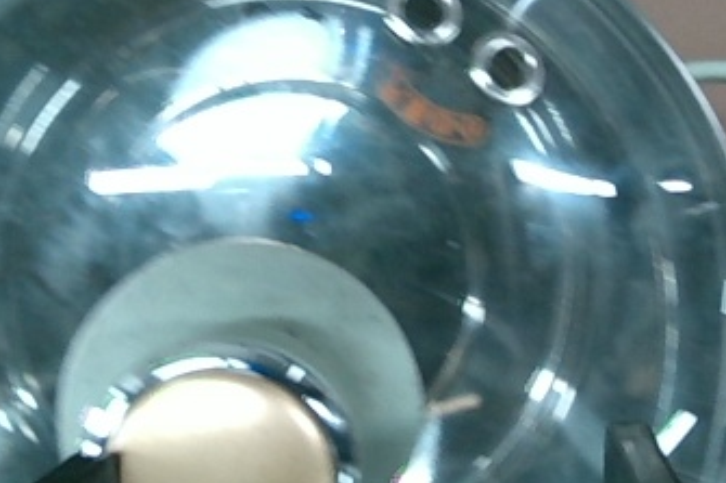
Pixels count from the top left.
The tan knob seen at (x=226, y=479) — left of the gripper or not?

Yes

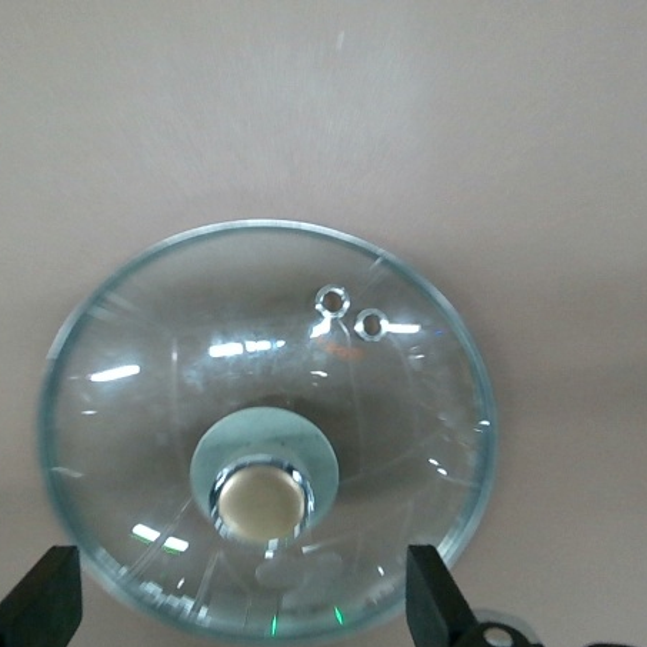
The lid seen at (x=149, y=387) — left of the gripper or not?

Yes

